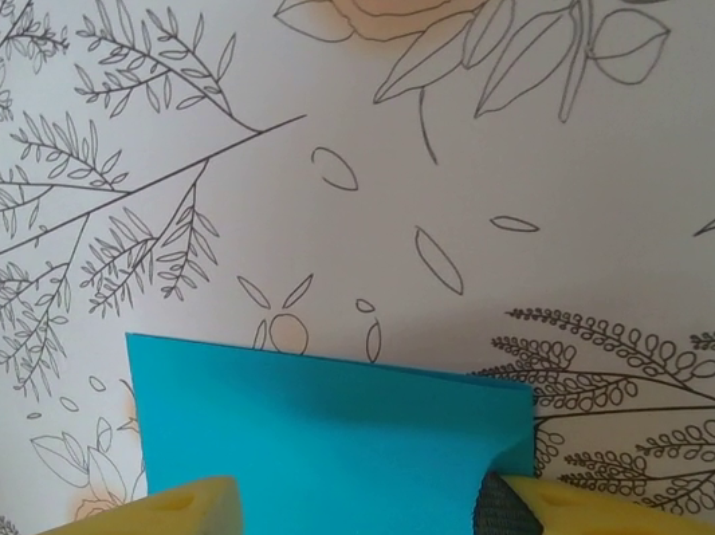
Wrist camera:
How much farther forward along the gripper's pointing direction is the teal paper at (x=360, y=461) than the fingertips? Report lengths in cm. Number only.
1.0
